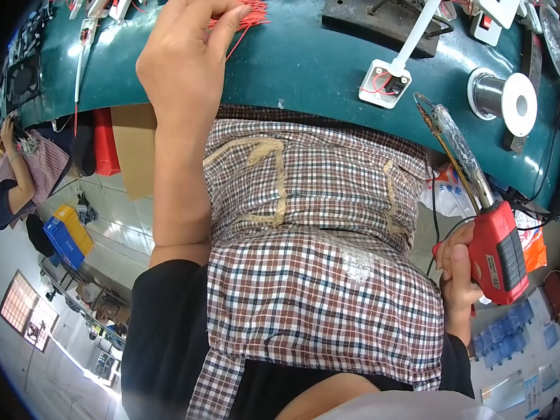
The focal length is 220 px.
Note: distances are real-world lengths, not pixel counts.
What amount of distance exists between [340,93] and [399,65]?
0.231 ft

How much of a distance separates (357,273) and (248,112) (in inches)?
10.29

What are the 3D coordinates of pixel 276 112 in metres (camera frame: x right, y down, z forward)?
(-0.007, -0.138, 0.284)

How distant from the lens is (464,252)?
13.5 centimetres

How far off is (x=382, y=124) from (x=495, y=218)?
0.146 metres

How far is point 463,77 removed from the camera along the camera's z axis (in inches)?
5.31

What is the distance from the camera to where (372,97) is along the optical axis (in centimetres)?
17.0

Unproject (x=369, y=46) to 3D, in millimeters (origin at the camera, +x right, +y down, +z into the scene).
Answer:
(83, -159, 149)

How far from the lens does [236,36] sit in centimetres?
16.0

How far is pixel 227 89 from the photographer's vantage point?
0.197 meters

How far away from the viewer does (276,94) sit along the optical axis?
196mm

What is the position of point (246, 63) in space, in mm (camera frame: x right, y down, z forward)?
(-37, -147, 178)

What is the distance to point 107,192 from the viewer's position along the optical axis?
1428mm

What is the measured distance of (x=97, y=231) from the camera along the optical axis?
6.182 feet

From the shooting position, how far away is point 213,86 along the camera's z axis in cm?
13.8
